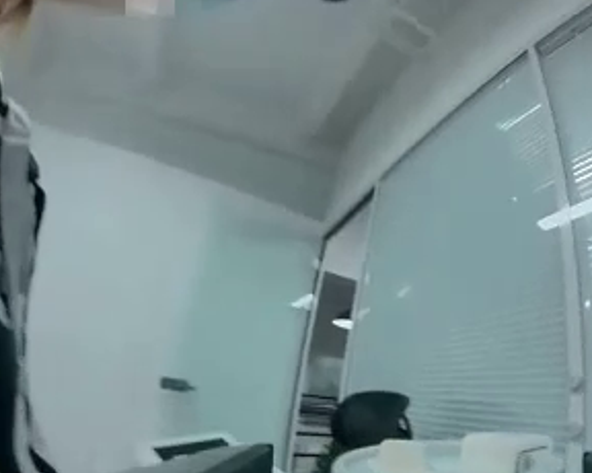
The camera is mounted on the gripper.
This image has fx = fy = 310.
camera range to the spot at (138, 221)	2193 millimetres
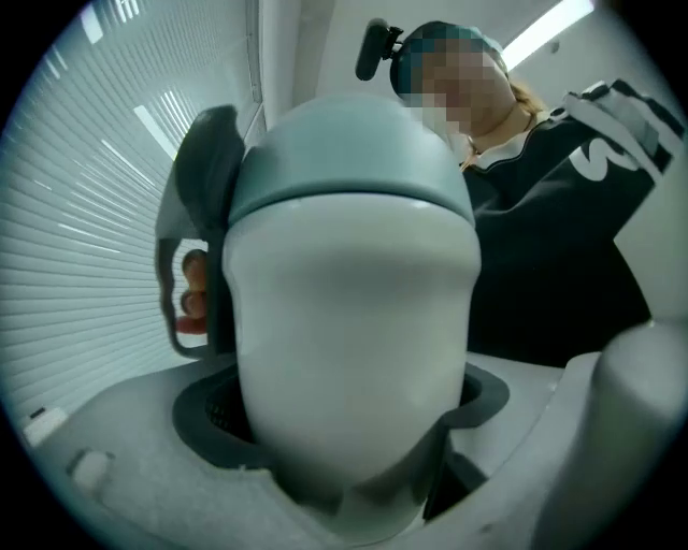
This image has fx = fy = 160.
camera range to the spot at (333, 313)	49 millimetres
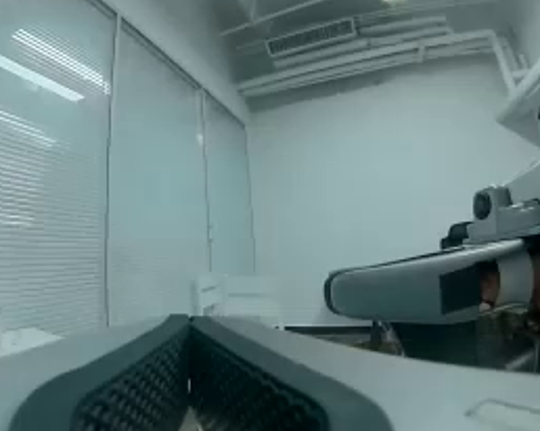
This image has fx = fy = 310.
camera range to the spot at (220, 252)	2569 millimetres
